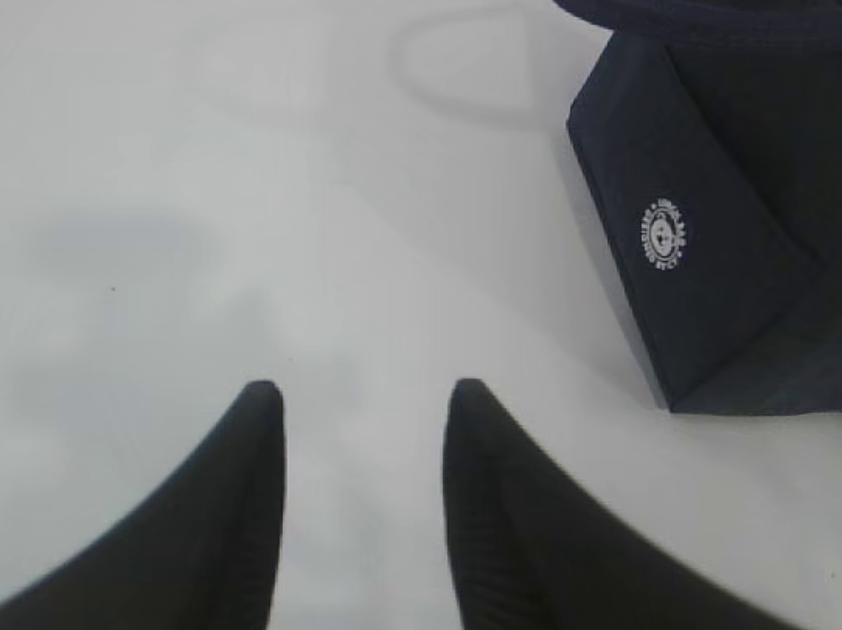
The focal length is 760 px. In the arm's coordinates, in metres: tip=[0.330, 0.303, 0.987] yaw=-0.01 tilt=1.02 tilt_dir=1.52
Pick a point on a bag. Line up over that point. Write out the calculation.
Bag: pixel (709, 120)
Spot straight below the gripper: (325, 628)
Gap right in the image: about 0.116 m
Gap up in the image: about 0.135 m
Image right, in the arm's axes = (cos(yaw), sin(yaw)) = (cos(-0.01), sin(-0.01)) = (1.000, -0.010)
Image up, in the arm's axes = (-sin(yaw), cos(yaw)) = (0.010, 1.000)
Move = gap right * image right + gap up * image up = 0.116 * (1.000, -0.010) + 0.135 * (0.010, 1.000) = (0.117, 0.134) m
Goal = tip + move = (0.330, 0.303) + (0.117, 0.134) = (0.447, 0.437) m
Length of the move = sqrt(0.117^2 + 0.134^2) = 0.178 m
Lined up to begin with (within 0.02 m)? 0.178 >= 0.02, so no
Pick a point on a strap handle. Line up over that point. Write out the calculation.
Strap handle: pixel (605, 3)
Spot straight below the gripper: (325, 628)
Gap right in the image: about 0.073 m
Gap up in the image: about 0.148 m
Image right, in the arm's axes = (cos(yaw), sin(yaw)) = (cos(-0.01), sin(-0.01)) = (1.000, -0.010)
Image up, in the arm's axes = (-sin(yaw), cos(yaw)) = (0.010, 1.000)
Move = gap right * image right + gap up * image up = 0.073 * (1.000, -0.010) + 0.148 * (0.010, 1.000) = (0.074, 0.147) m
Goal = tip + move = (0.330, 0.303) + (0.074, 0.147) = (0.404, 0.450) m
Length of the move = sqrt(0.074^2 + 0.147^2) = 0.165 m
Lined up to begin with (within 0.02 m)? 0.165 >= 0.02, so no
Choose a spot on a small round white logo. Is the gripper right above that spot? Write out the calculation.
Small round white logo: pixel (664, 228)
Spot straight below the gripper: (325, 628)
Gap right in the image: about 0.116 m
Gap up in the image: about 0.124 m
Image right, in the arm's axes = (cos(yaw), sin(yaw)) = (cos(-0.01), sin(-0.01)) = (1.000, -0.010)
Image up, in the arm's axes = (-sin(yaw), cos(yaw)) = (0.010, 1.000)
Move = gap right * image right + gap up * image up = 0.116 * (1.000, -0.010) + 0.124 * (0.010, 1.000) = (0.117, 0.123) m
Goal = tip + move = (0.330, 0.303) + (0.117, 0.123) = (0.447, 0.426) m
Length of the move = sqrt(0.117^2 + 0.123^2) = 0.170 m
Lined up (within 0.02 m)? 0.170 >= 0.02, so no
